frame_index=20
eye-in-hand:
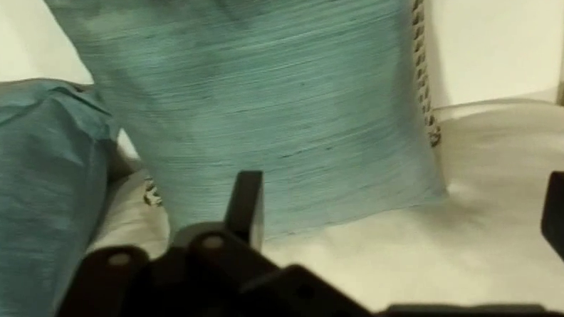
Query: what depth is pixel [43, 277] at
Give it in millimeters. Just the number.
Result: 625
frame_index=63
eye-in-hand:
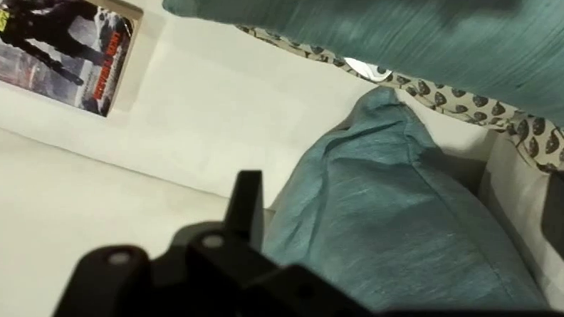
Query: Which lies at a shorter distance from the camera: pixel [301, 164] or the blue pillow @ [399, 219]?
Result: blue pillow @ [399, 219]
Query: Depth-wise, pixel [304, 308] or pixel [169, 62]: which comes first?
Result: pixel [304, 308]
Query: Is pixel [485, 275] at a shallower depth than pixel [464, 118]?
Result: Yes
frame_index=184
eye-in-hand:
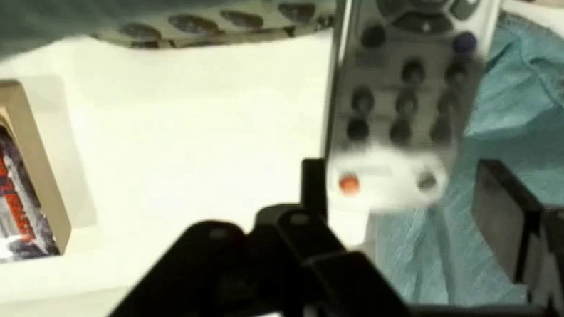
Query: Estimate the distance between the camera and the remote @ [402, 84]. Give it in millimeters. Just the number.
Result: 146
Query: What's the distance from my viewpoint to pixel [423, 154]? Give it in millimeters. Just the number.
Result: 157
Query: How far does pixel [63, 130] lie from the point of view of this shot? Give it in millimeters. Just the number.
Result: 313
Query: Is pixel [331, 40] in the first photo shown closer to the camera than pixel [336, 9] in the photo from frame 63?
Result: No
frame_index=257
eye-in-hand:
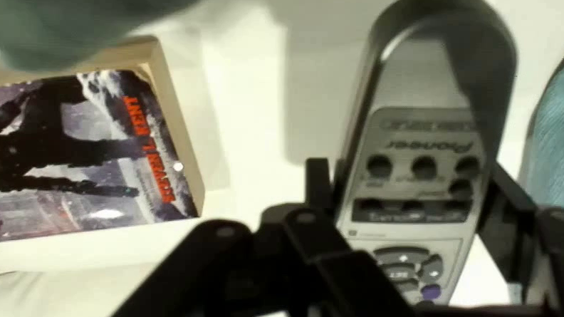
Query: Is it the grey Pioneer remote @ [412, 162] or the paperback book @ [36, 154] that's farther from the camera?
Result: paperback book
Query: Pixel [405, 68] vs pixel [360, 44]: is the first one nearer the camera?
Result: Yes
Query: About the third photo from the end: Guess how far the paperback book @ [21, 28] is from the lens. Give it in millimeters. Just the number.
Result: 470
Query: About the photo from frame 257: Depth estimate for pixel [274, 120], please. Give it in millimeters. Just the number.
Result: 307
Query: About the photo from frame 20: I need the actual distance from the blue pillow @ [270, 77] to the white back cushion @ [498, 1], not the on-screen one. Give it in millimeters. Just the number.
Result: 438
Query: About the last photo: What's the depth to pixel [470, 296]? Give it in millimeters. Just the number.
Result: 383
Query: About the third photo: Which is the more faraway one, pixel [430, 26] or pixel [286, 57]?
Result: pixel [286, 57]
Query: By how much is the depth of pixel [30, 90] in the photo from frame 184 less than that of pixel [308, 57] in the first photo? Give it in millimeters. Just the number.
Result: 189
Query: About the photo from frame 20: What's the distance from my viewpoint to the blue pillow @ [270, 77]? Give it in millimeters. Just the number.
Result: 494
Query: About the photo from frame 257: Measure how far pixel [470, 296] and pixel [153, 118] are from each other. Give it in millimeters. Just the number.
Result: 262
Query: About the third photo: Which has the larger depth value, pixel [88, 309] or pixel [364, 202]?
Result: pixel [88, 309]
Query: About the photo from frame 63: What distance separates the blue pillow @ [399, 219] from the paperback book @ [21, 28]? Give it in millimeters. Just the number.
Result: 376
